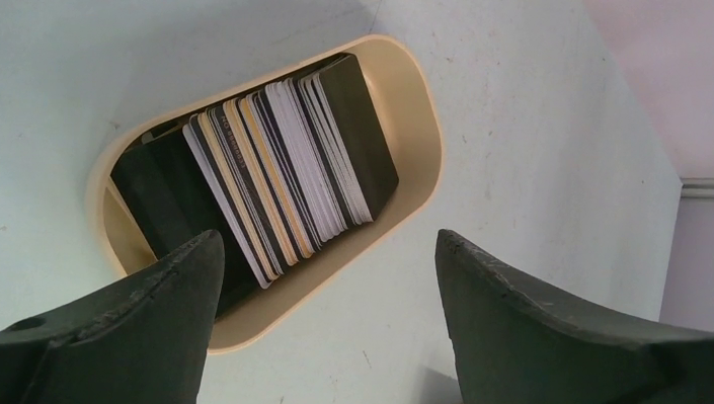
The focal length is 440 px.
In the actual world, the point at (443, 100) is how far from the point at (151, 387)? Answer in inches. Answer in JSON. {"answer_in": 11.4}
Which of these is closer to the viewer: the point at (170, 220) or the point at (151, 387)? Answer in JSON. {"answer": "point at (151, 387)"}
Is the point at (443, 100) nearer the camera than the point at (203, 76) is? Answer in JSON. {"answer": false}
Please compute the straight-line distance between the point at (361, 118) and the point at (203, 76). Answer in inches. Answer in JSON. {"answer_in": 3.5}
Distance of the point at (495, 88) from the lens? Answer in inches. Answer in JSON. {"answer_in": 14.9}
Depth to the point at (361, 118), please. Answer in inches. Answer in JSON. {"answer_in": 9.7}
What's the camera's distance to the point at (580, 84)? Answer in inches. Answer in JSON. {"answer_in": 19.1}
